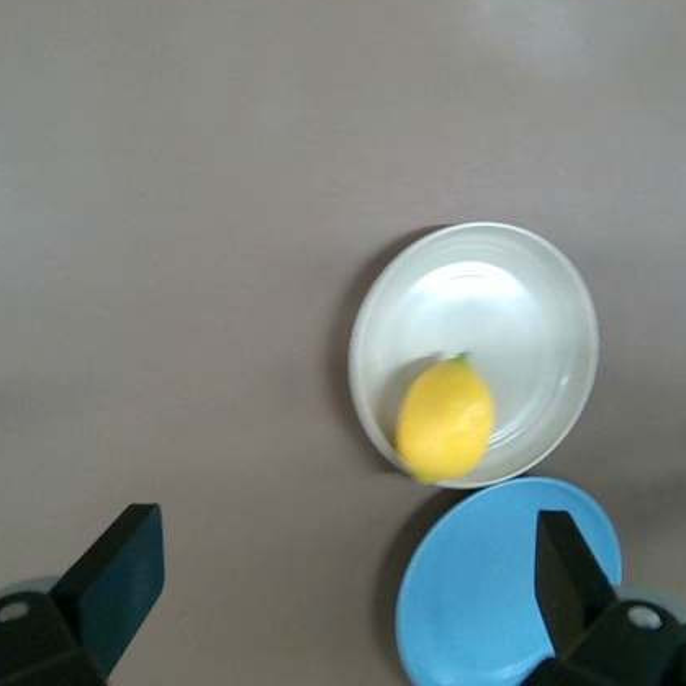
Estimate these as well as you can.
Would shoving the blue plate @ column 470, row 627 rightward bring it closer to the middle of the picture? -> No
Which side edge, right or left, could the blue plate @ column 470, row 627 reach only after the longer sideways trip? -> Left
